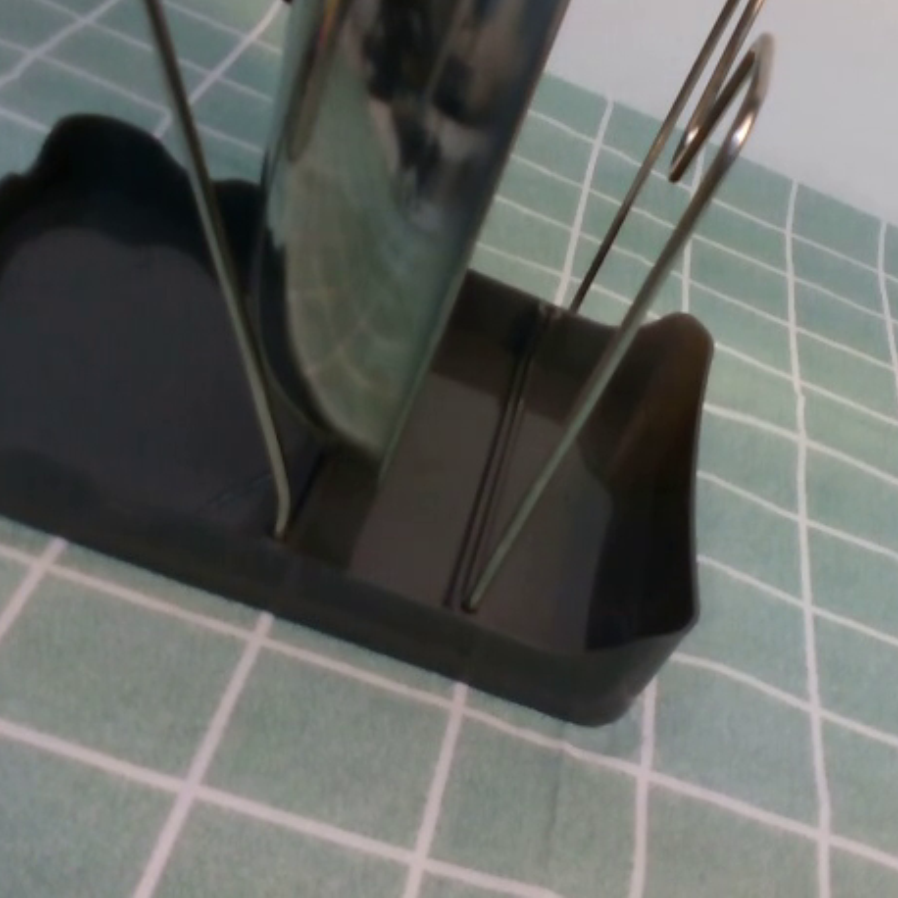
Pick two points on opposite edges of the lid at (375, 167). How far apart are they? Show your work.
Actual size ≈ 3.7 cm
Edges: (275, 128), (487, 210)
Size in the image = √((487 - 275)² + (210 - 128)²) = 227 px
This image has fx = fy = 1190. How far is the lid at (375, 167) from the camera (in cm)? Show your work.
Distance = focal length · actual size / size in the image = 1190 · 3.7 / 227 = 19.4 cm
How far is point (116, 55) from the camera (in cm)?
42.7
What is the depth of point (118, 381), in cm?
31.8
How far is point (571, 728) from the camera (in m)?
0.30
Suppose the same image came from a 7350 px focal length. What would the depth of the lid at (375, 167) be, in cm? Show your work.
Distance = focal length · actual size / size in the image = 7350 · 3.7 / 227 = 119.8 cm
